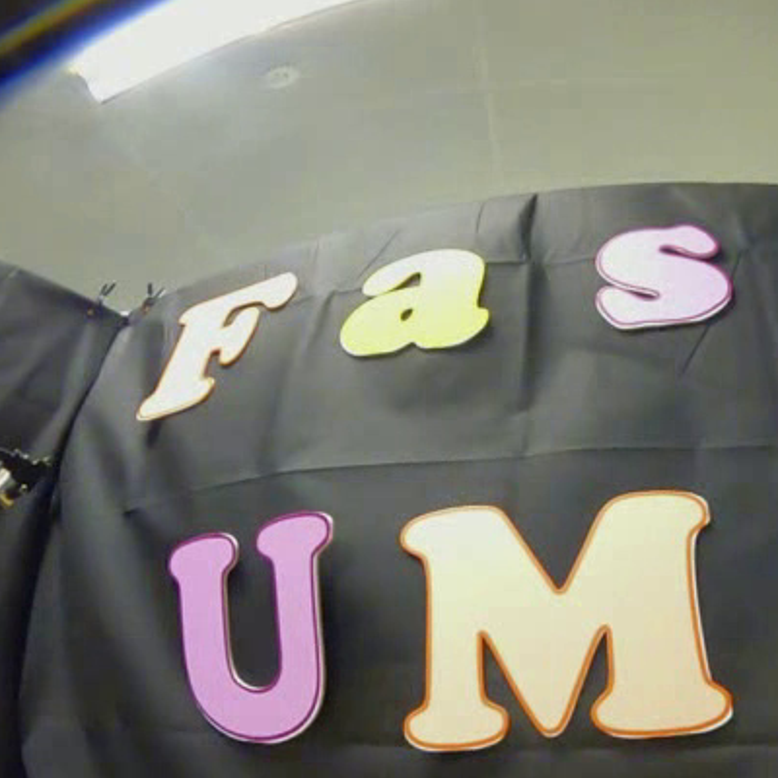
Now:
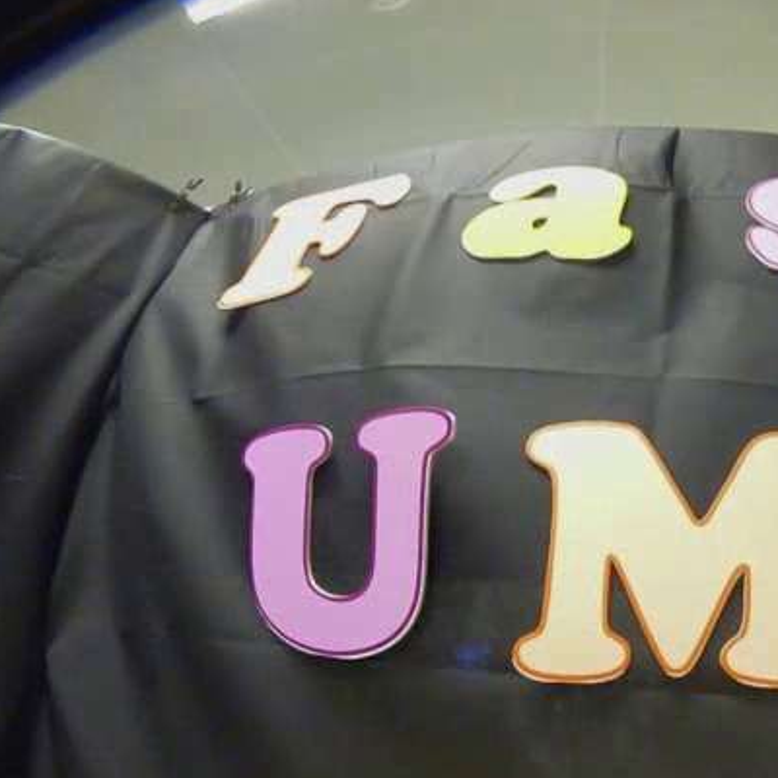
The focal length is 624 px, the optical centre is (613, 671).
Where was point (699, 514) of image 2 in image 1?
[559, 583]
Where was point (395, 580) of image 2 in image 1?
[300, 670]
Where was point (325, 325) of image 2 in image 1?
[228, 434]
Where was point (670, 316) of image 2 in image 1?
[527, 391]
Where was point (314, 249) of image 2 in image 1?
[215, 358]
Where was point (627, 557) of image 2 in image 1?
[496, 630]
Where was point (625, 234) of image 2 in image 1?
[483, 316]
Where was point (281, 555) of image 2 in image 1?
[207, 653]
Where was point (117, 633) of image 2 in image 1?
[81, 728]
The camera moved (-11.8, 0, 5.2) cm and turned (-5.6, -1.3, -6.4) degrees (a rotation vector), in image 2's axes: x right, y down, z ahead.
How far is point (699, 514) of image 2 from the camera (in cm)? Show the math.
Same point in image 1: (559, 583)
Lens distortion: too large to triangulate
Depth by eye ~ 63.7 cm
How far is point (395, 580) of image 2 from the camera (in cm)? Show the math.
Same point in image 1: (300, 670)
Lens distortion: too large to triangulate
Depth by eye ~ 64.9 cm
